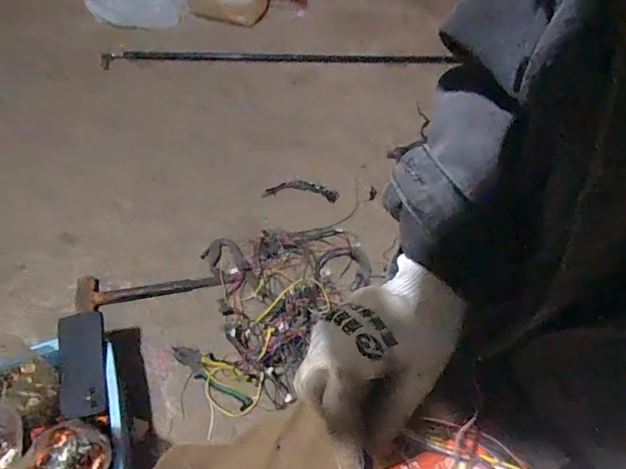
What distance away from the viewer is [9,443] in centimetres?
61.9

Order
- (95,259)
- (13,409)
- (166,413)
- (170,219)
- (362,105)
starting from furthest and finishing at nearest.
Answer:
(362,105), (170,219), (95,259), (166,413), (13,409)

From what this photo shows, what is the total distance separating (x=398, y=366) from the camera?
0.955ft

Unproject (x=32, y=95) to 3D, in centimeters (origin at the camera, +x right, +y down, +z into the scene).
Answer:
(-72.8, -36.1, 117.3)

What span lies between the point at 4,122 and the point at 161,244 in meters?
0.549

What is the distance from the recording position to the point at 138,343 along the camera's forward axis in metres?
0.872

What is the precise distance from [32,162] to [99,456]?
842 mm

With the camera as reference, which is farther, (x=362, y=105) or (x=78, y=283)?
(x=362, y=105)

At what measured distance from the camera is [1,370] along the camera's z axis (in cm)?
66.7

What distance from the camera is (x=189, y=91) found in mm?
1183

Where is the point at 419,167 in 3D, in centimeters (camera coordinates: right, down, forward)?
(8.3, -5.2, 35.0)

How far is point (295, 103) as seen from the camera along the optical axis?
1.337 m

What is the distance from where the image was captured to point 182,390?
832 millimetres

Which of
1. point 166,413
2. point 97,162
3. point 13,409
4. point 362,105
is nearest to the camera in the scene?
point 13,409

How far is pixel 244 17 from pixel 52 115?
68.4cm

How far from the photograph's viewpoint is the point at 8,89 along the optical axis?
3.774 feet

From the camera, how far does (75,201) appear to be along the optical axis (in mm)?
1038

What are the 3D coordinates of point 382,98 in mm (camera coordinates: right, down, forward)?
(212, -419, 1386)

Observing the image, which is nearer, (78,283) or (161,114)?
(78,283)

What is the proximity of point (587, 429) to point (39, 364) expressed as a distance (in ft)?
2.377

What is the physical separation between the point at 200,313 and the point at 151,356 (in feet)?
0.398

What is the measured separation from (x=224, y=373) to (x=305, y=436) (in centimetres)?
53.2

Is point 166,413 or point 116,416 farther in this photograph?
point 166,413
